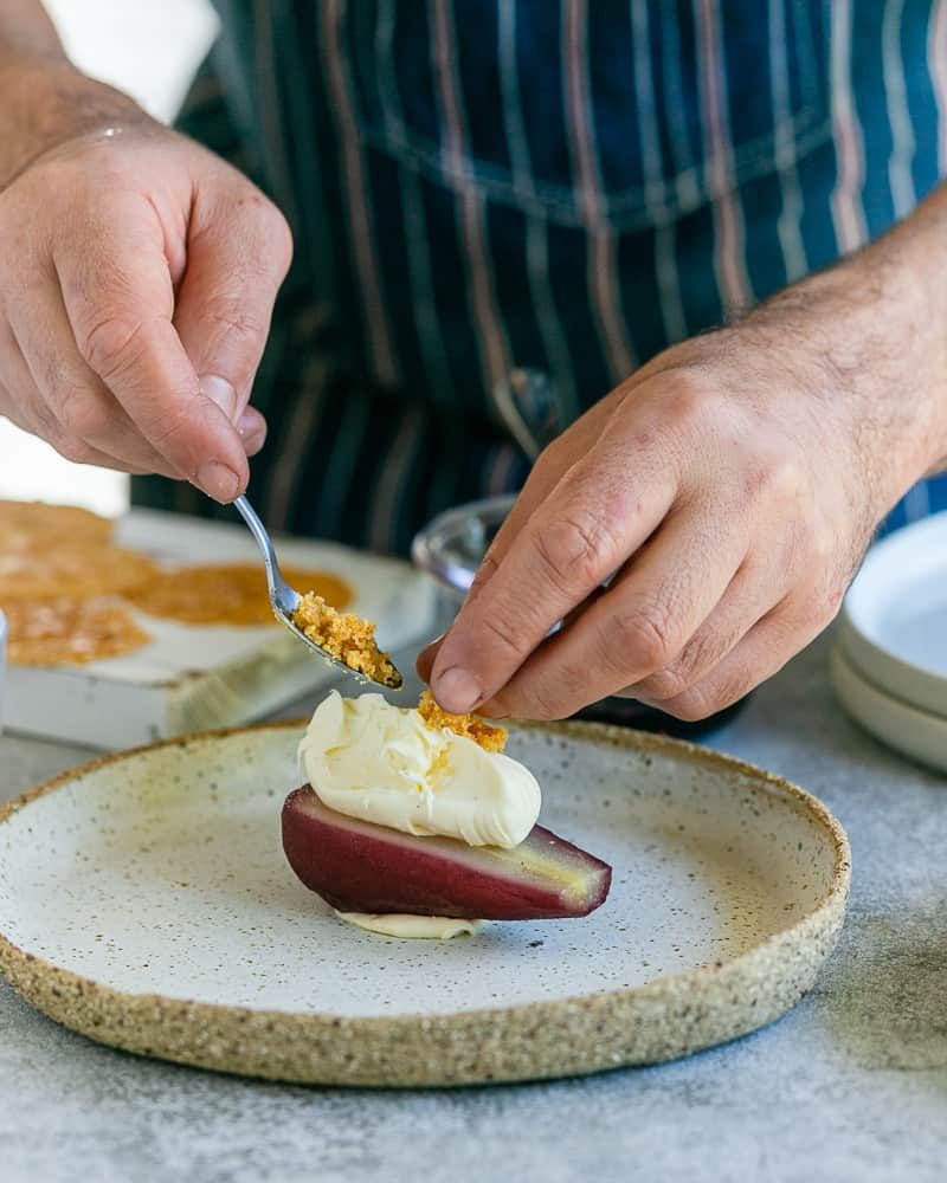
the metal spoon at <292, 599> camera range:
63.9cm
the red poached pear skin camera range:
57.6cm
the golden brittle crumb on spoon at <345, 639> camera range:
61.9cm
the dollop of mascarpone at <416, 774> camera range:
58.8cm
